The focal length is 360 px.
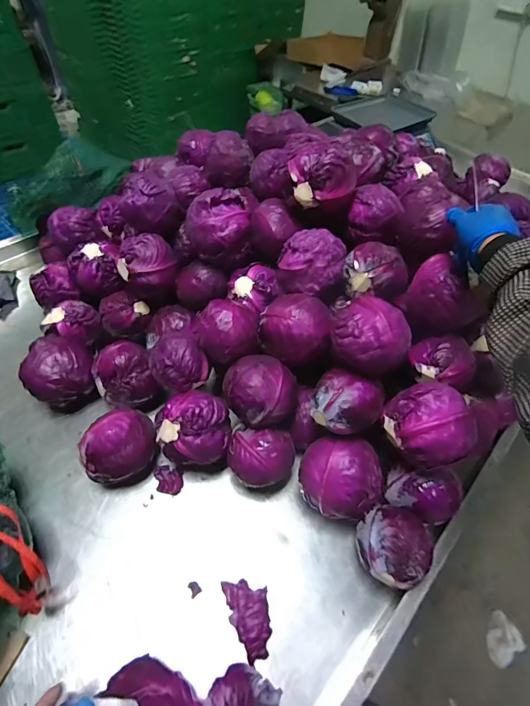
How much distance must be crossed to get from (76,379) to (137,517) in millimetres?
253

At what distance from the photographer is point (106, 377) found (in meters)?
0.597

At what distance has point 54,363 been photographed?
59.9cm

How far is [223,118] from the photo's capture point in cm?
200.6

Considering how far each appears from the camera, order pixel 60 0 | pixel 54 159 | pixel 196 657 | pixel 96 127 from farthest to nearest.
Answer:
pixel 96 127
pixel 60 0
pixel 54 159
pixel 196 657

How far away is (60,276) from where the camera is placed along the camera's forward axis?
719 mm

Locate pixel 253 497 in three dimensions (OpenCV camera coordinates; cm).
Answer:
(-1.9, 23.7, 58.7)

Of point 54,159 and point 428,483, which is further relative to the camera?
point 54,159

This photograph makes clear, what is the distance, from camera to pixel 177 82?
182.5 centimetres

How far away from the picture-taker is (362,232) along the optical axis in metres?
0.618

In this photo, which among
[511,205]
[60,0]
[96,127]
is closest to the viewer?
[511,205]

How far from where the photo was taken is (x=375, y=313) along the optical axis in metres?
0.472

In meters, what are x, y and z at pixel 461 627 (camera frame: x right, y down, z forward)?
(0.603, 0.845, 1.100)

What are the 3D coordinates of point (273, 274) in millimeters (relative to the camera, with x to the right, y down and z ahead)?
(14, -140, 636)

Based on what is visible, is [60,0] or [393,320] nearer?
[393,320]

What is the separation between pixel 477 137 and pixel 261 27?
123.7 cm

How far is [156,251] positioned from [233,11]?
71.35 inches

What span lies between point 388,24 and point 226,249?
6.173ft

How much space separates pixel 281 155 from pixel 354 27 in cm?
197.6

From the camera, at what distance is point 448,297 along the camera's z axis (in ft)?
1.638

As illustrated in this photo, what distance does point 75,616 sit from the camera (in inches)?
19.20

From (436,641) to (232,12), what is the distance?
2688 millimetres

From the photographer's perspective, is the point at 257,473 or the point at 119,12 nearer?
the point at 257,473
